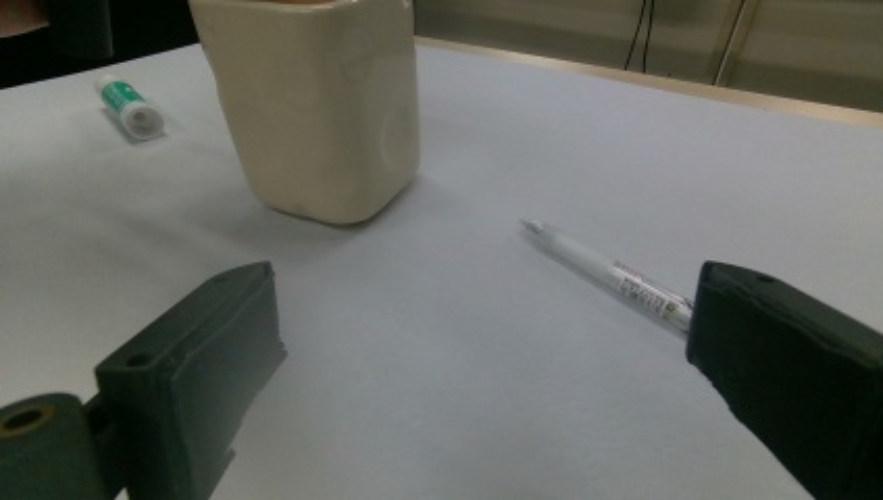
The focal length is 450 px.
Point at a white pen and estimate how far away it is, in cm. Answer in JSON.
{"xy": [621, 278], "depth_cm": 19.3}
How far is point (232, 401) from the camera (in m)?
0.074
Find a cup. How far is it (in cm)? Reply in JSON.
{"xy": [311, 59], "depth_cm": 17.7}
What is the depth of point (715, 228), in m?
0.231
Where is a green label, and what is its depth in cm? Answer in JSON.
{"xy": [117, 92], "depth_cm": 33.5}
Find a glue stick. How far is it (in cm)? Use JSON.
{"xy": [138, 117], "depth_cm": 32.6}
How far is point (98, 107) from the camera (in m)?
0.389
